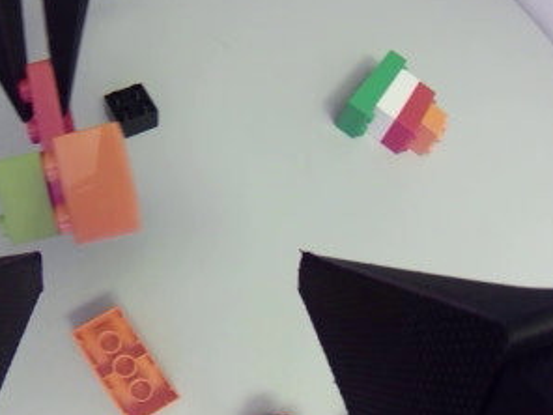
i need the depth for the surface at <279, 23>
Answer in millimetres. Roughly 397 millimetres.
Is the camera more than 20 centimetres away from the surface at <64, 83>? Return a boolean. false
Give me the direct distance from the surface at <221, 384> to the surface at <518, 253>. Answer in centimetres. The distance is about 27.1 centimetres.
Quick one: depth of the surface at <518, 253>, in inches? Roughly 13.2 inches from the viewpoint.
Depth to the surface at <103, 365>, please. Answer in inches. 8.1 inches or so.
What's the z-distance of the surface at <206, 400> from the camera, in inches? Looks like 9.0 inches.
